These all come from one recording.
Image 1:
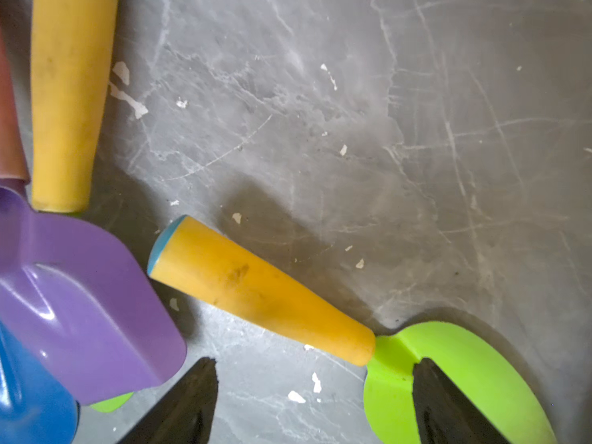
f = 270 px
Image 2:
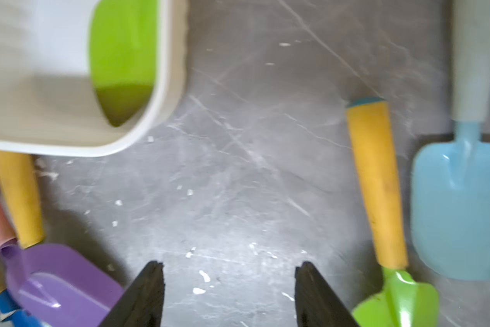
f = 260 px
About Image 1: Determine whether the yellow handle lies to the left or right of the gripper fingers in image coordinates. Left
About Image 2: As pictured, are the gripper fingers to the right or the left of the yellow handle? Left
